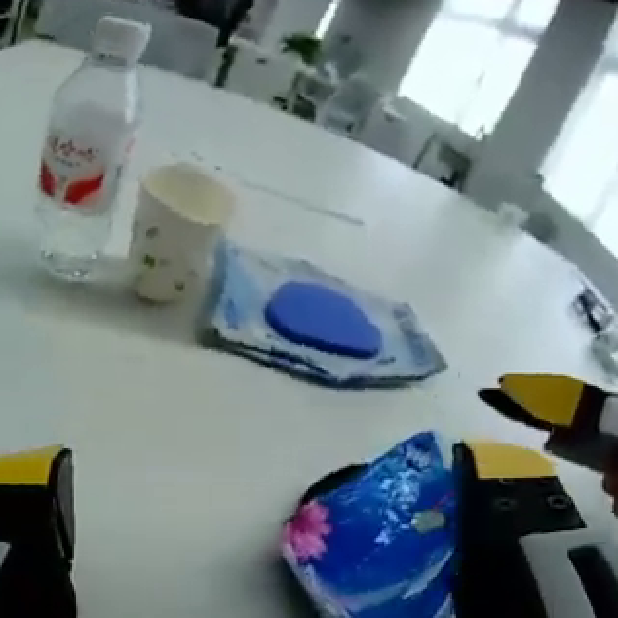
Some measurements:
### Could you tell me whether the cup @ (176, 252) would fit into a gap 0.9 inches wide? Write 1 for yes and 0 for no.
0

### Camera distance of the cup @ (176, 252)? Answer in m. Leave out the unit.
0.262

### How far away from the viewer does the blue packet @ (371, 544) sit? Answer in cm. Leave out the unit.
16.7

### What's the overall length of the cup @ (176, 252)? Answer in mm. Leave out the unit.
102

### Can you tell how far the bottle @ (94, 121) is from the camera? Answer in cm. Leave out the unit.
21.1

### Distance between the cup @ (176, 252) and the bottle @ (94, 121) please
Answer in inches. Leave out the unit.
3.8

